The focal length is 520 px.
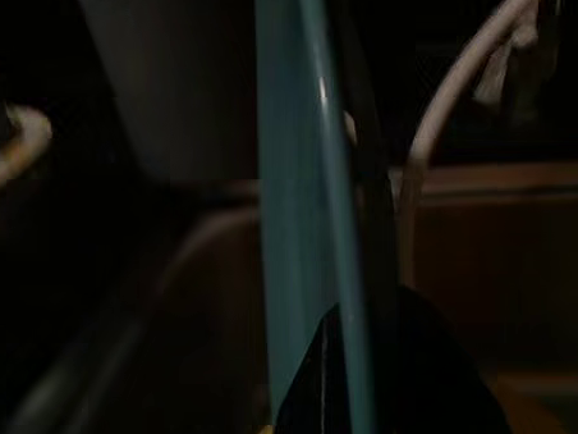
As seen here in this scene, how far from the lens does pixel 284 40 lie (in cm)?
17.5

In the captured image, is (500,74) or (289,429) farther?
(500,74)

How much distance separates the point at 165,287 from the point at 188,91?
0.427 ft

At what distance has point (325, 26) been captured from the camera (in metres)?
0.070

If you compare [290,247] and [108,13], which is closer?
[290,247]

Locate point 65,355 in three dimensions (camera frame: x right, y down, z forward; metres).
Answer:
(-0.118, 0.073, 0.282)

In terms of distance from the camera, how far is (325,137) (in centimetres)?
6.8

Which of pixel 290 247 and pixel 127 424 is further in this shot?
pixel 127 424

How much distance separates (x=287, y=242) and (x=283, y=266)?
12mm

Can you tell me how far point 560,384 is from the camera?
395mm

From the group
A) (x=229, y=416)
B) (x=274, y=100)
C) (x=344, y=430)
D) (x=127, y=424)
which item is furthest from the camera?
(x=229, y=416)

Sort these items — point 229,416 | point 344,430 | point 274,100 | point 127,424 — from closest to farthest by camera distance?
point 344,430
point 274,100
point 127,424
point 229,416

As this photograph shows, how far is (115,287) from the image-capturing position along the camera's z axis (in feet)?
1.087

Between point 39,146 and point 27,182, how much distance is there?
32mm

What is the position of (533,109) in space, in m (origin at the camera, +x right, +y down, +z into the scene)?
(0.183, -0.081, 0.377)

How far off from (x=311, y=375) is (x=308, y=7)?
0.168 feet

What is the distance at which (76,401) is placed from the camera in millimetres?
273

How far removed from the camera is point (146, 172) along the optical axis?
38.9 cm

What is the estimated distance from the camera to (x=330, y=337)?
77 millimetres

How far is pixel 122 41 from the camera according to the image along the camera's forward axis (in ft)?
1.098

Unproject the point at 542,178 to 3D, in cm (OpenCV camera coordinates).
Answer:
(17.7, -2.7, 35.1)

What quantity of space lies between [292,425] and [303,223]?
120mm

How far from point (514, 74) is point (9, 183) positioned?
351mm
